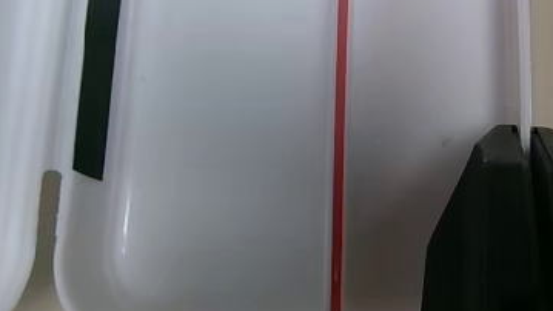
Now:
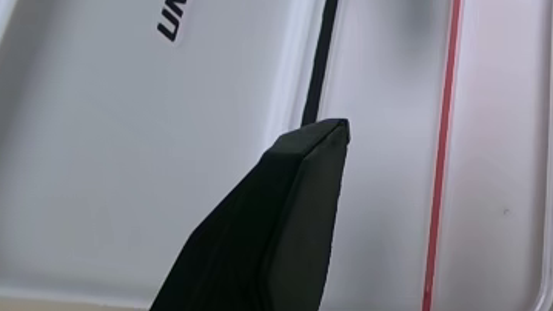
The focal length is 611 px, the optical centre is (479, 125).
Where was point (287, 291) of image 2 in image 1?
on the gripper
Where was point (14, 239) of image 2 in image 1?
out of view
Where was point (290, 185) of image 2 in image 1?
on the gripper
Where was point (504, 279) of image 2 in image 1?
out of view
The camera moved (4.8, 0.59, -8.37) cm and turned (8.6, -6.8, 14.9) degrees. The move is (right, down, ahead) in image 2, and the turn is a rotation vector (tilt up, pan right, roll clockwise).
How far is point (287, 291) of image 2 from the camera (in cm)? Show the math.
In image 1: it moves with the camera, so can't triangulate
Depth ≈ 8.7 cm
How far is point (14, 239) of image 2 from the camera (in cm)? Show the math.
In image 1: out of view, so can't triangulate
Depth ≈ 13.4 cm
